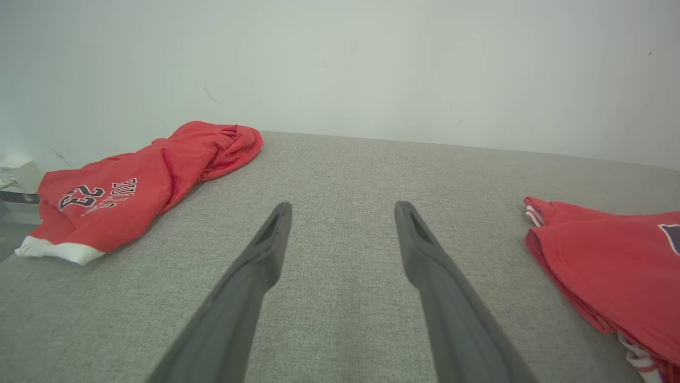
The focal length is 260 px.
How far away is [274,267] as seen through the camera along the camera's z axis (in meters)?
0.086

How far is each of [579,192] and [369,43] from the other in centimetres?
44.5

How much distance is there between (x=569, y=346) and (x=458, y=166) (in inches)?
9.60

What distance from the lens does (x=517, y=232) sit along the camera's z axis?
252 mm

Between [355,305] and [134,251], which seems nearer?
[355,305]

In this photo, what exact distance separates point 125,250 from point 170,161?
0.345 ft

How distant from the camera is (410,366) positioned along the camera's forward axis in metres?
0.159

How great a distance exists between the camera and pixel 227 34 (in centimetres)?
51.0

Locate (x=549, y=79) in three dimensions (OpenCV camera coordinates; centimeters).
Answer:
(45.7, -27.1, 54.1)

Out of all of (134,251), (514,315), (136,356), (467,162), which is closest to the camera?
(136,356)

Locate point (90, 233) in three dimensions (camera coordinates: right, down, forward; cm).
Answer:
(-20.0, 2.5, 19.5)

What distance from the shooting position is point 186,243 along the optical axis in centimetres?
22.2

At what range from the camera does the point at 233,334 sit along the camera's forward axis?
61mm

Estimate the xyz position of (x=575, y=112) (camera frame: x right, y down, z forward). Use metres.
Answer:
(0.550, -0.212, 0.576)

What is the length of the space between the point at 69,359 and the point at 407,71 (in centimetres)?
62.9

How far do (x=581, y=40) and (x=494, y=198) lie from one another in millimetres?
503

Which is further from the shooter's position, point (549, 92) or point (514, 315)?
point (549, 92)

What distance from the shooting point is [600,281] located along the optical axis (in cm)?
19.6

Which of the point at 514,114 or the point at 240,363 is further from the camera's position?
the point at 514,114

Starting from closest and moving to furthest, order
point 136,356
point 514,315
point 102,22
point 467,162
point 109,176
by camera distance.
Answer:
point 136,356, point 514,315, point 109,176, point 467,162, point 102,22

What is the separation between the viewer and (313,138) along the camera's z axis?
17.18 inches

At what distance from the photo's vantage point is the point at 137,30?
0.505 metres

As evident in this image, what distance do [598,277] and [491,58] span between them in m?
0.499
